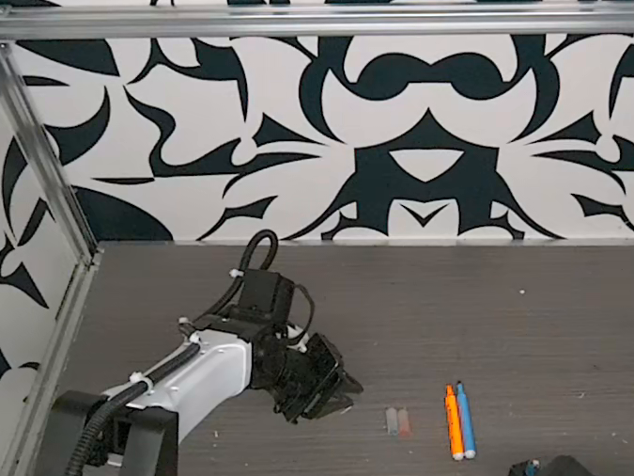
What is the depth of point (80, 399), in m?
0.53
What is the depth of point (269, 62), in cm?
101.9
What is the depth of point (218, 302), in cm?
79.4
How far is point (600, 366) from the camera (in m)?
1.07
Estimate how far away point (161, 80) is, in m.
1.03
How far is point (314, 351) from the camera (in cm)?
87.7
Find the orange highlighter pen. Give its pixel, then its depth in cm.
(456, 424), 99.2 cm
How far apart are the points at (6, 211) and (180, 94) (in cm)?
30.7
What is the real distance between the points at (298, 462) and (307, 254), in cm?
41.1
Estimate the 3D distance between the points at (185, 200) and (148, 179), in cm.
6.7
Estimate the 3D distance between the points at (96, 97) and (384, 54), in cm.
42.8
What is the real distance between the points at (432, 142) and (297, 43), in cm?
25.3
